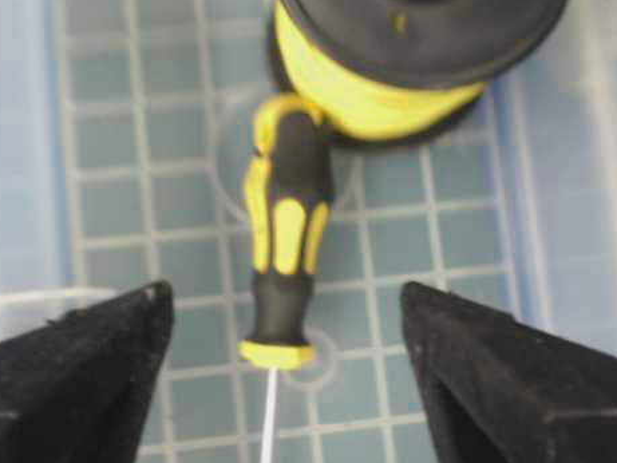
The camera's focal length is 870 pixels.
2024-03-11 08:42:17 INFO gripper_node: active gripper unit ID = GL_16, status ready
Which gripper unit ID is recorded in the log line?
The recorded gripper unit ID is GL_16.
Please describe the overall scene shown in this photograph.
A screwdriver lies in a pale container whose base is marked with a grid of light lines. A rounded object in similar colours is partly visible at the top, and two dark, blurred gripper fingers extend in from the lower corners.
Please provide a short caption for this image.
Screwdriver between two gripper fingers
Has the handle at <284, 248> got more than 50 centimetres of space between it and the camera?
No
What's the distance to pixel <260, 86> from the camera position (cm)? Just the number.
34.5
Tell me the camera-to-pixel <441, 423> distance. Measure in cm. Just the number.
13.4
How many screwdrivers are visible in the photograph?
One screwdriver
